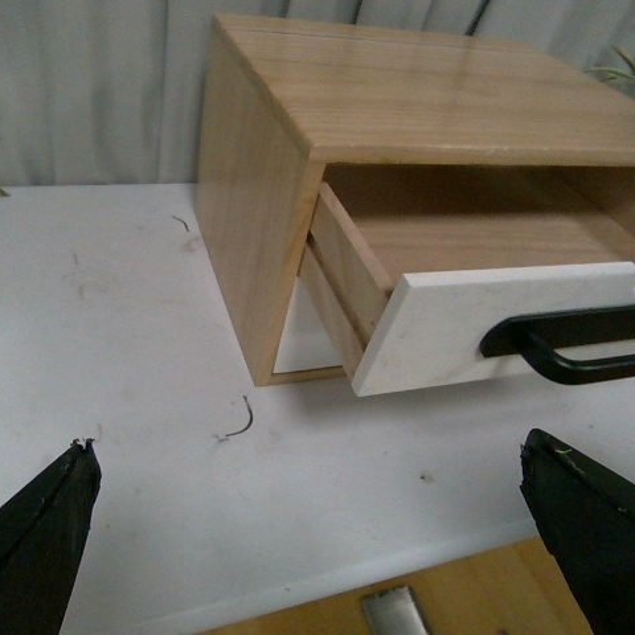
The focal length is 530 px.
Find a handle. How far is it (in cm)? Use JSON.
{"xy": [531, 336], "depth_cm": 26.1}
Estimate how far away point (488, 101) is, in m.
0.389
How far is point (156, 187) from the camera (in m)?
0.604
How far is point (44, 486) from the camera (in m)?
0.084
